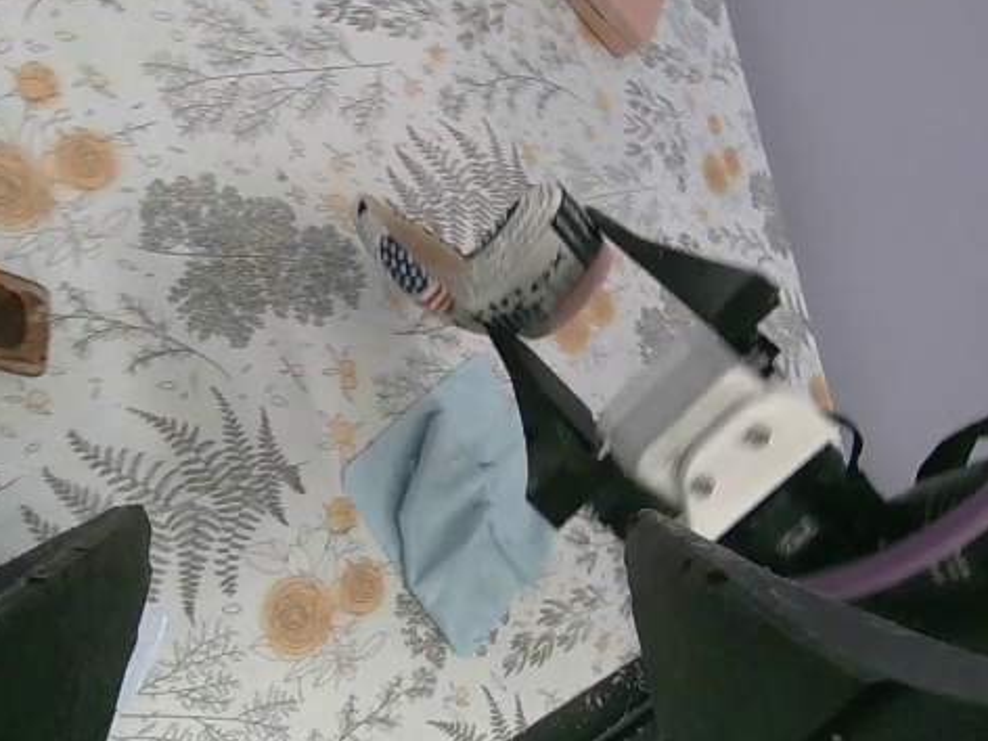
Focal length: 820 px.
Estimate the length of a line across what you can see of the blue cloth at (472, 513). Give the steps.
True size ≈ 13.2 cm
Edge pixels: (405, 413), (523, 589)
Size in pixels = √((523 - 405)² + (589 - 413)²) = 212 px
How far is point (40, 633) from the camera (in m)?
0.103
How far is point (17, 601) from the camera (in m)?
0.096
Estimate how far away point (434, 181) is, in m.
0.514
